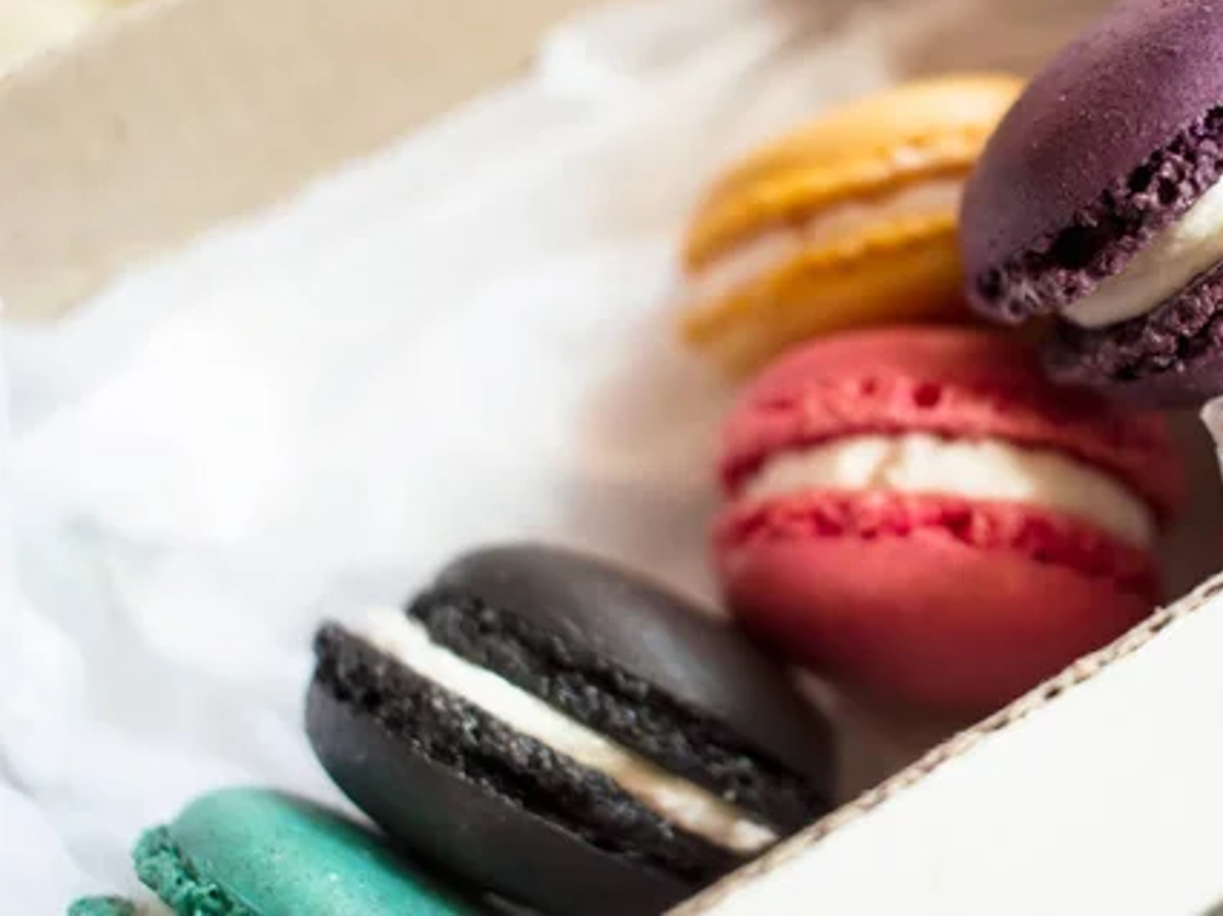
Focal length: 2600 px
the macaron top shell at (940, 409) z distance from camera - 24.8 cm.
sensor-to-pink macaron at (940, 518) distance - 24.3 cm.
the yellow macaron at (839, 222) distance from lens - 26.1 cm.
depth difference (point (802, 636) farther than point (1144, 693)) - 4.6 cm.
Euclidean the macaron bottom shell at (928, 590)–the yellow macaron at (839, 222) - 4.1 cm.
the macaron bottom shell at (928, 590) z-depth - 24.3 cm.
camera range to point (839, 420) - 25.0 cm.
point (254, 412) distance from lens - 28.3 cm.
